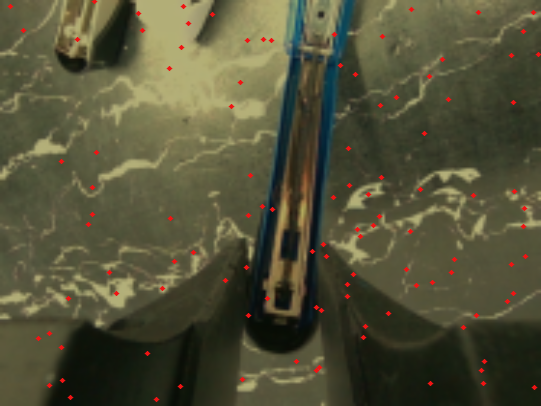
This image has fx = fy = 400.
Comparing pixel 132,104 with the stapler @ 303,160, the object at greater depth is pixel 132,104.
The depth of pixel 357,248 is 259mm.
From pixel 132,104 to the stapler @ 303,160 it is 160mm.
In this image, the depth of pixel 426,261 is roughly 249mm.
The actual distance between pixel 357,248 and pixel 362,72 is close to 110mm.
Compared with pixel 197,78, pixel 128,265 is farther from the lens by 72mm.
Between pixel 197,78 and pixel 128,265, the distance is 160mm.
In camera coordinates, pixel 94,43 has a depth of 234mm.
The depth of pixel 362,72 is 220mm.
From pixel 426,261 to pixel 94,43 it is 239mm.
